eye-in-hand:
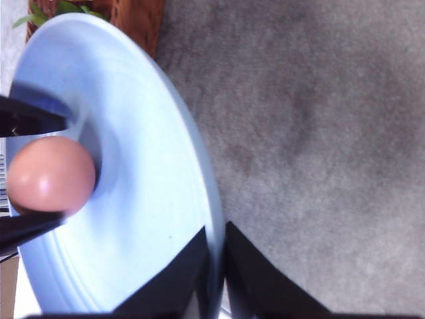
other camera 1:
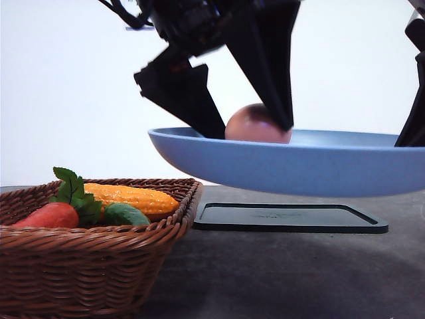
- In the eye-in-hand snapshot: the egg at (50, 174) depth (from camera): 6.4 in
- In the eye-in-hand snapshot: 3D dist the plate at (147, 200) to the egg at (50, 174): 2.2 in
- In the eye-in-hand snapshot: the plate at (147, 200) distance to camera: 6.3 in
